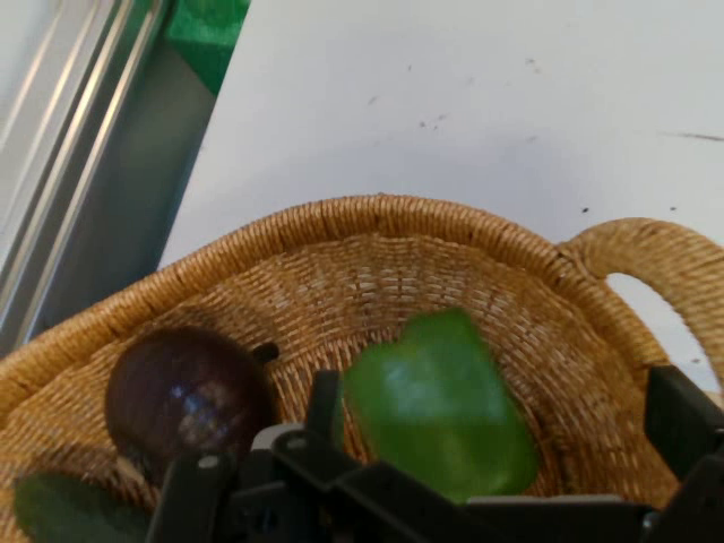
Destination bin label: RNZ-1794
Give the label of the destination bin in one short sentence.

The destination bin label is RNZ-1794.

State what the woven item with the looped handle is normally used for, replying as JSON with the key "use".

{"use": "holding and carrying things"}

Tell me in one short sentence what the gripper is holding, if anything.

The gripper doesn't appear to be holding anything.

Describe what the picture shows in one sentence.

A woven basket on a white surface holds a dark round item, a shiny green item and a dark green elongated item, with parts of a black gripper in the foreground.

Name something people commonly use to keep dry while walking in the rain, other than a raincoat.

An umbrella

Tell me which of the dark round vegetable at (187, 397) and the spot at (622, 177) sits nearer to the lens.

The dark round vegetable at (187, 397)

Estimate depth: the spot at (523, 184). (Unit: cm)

Roughly 38.5 cm

